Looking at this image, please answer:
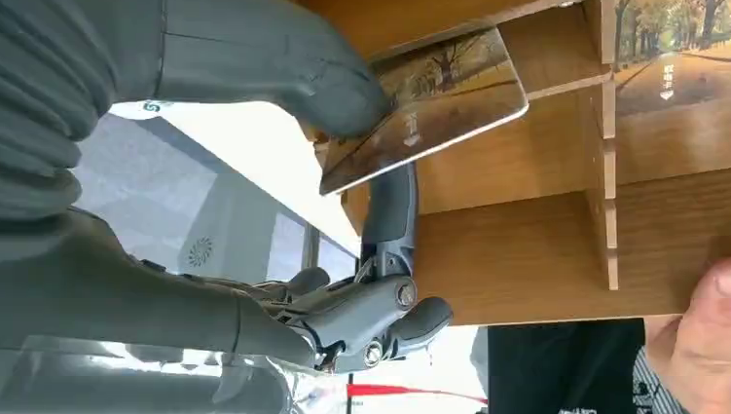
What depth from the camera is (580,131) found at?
0.202 m

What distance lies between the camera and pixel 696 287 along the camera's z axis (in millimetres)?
169

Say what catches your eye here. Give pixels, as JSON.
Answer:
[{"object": "card", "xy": [427, 107]}]

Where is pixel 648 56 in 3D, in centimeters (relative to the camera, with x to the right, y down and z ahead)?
(11.7, -6.2, 17.2)

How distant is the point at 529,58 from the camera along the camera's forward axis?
146 mm

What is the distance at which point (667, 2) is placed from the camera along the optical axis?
15.4 centimetres

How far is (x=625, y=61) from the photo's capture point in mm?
174

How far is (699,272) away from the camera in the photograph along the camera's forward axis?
0.189 metres

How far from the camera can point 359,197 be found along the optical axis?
0.201 meters

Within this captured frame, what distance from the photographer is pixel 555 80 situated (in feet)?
0.452
